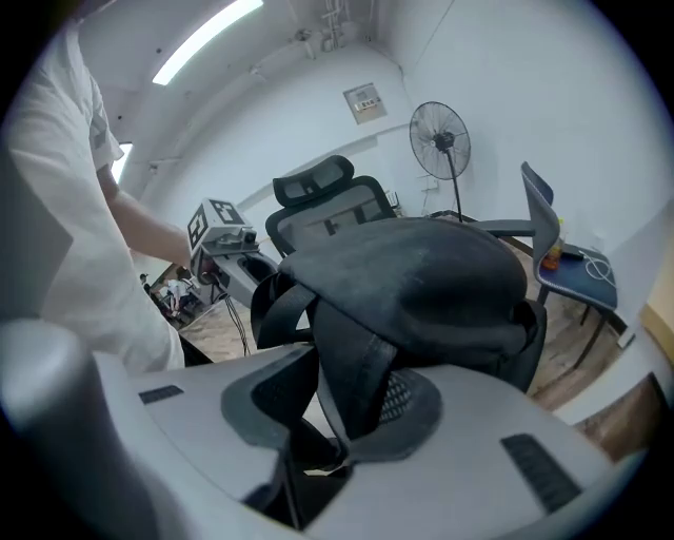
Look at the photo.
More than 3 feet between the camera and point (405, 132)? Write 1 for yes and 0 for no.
1

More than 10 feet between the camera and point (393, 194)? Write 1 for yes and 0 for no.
0

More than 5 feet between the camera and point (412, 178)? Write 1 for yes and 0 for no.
1

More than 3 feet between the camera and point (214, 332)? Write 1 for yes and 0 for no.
1

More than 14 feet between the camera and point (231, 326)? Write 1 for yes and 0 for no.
0

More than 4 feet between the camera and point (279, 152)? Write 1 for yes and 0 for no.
1

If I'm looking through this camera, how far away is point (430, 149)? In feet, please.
4.3 feet.

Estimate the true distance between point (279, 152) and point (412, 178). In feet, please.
6.6 feet.

